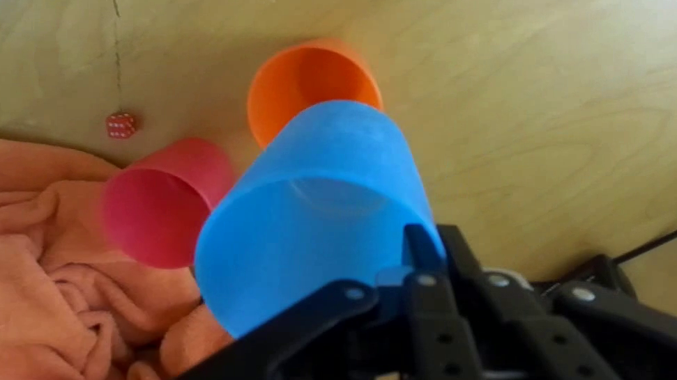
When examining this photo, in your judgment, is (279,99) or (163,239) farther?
(163,239)

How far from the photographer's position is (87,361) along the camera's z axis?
40.3cm

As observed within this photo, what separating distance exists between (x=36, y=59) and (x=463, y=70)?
309 millimetres

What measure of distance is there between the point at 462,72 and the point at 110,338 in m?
0.351

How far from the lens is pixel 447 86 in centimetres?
36.3

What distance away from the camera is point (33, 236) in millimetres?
391

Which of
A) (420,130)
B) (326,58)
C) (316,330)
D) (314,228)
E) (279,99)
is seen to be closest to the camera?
(316,330)

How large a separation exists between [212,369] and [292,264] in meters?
0.103

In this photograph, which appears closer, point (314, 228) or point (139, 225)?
point (314, 228)

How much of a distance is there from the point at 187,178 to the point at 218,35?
0.110m

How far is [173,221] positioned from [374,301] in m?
0.292

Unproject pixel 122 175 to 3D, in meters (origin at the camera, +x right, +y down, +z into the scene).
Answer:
(-0.136, -0.009, 0.323)

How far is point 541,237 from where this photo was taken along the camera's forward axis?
0.409 m

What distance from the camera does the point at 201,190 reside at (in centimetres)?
31.8

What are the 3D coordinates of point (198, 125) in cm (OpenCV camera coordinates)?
(-10.7, -4.9, 39.1)

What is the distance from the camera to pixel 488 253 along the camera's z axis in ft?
1.379

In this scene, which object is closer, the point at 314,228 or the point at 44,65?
the point at 314,228

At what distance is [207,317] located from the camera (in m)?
0.430

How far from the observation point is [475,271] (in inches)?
5.25

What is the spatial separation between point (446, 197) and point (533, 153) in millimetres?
71

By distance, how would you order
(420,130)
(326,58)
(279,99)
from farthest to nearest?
(420,130), (326,58), (279,99)

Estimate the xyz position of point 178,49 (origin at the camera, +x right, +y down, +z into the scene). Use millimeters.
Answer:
(-114, -100, 366)

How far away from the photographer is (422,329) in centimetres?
9.8
